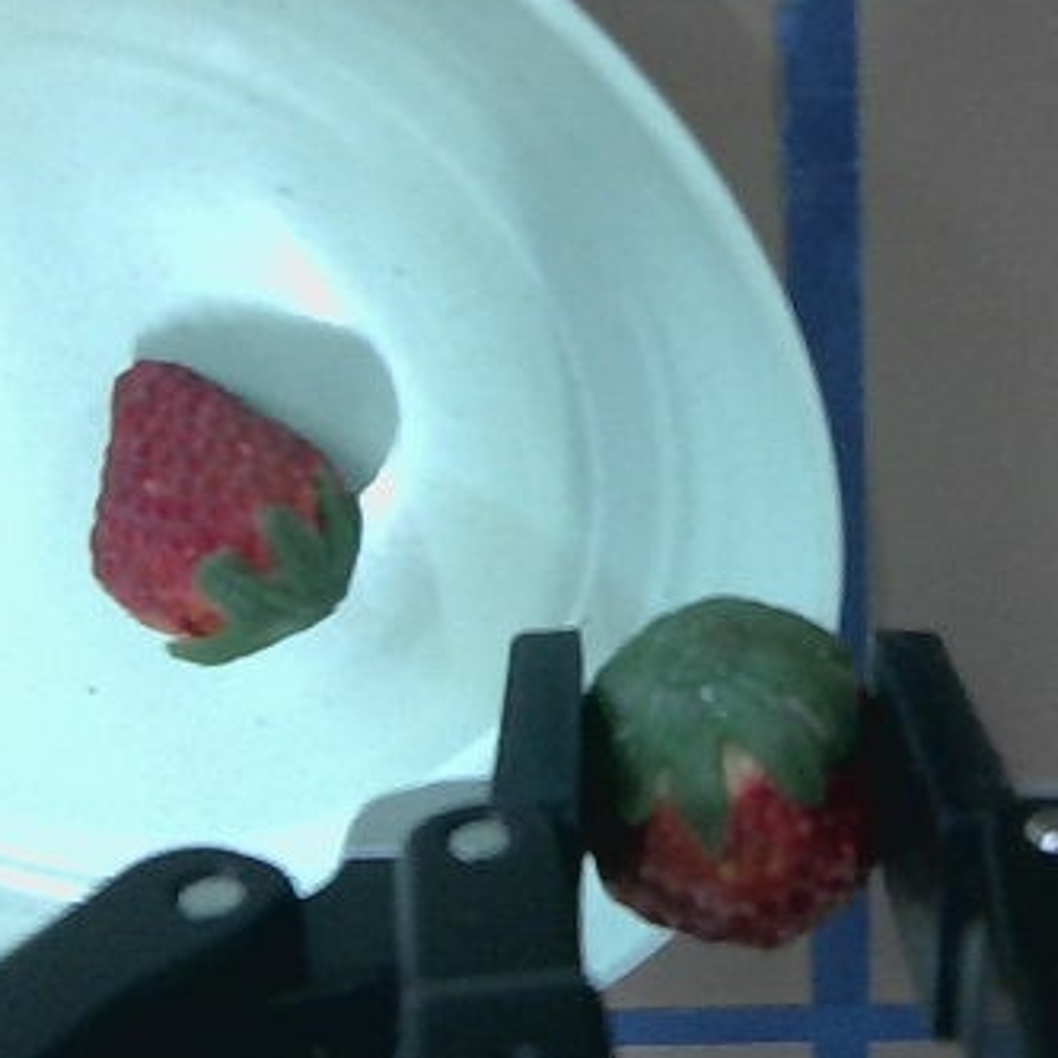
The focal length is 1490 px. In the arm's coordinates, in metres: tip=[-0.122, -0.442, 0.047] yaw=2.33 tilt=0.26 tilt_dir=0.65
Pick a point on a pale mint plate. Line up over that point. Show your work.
Pale mint plate: at (20, 62)
Where the gripper would land: (732, 722)
Gap right in the picture ≈ -0.083 m
Gap up in the picture ≈ 0.061 m
Picture right, in the arm's axes = (cos(yaw), sin(yaw)) = (cos(2.33), sin(2.33)) = (-0.688, 0.725)
Picture up, in the arm's axes = (-sin(yaw), cos(yaw)) = (-0.725, -0.688)
Move = gap right * picture right + gap up * picture up = -0.083 * (-0.688, 0.725) + 0.061 * (-0.725, -0.688) = (0.013, -0.102) m
Target = tip + move = (-0.122, -0.442) + (0.013, -0.102) = (-0.109, -0.544) m
Length of the move = sqrt(0.013^2 + (-0.102)^2) = 0.103 m
Lined up to begin with (within 0.02 m)? 0.103 >= 0.02, so no
